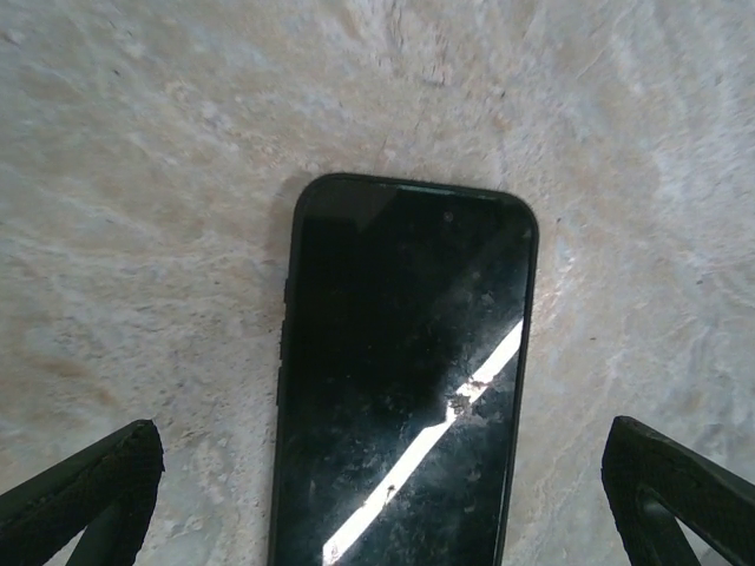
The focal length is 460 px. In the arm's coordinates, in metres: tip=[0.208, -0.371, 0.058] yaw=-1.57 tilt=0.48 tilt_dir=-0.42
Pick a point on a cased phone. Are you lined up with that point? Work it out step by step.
Cased phone: at (401, 379)
Going straight down, the gripper lands at: (351, 389)
Gap right in the picture ≈ 0.015 m
Gap up in the picture ≈ 0.002 m
Picture right, in the arm's axes = (cos(yaw), sin(yaw)) = (cos(-1.57), sin(-1.57)) = (0.001, -1.000)
Picture up, in the arm's axes = (-sin(yaw), cos(yaw)) = (1.000, 0.001)
Move = gap right × picture right + gap up × picture up = 0.015 × (0.001, -1.000) + 0.002 × (1.000, 0.001) = (0.002, -0.015) m
Goal = tip + move = (0.208, -0.371) + (0.002, -0.015) = (0.210, -0.386) m
Distance to move = √(0.002² + (-0.015)²) = 0.015 m
Lined up (within 0.02 m)? 0.015 < 0.02, so yes
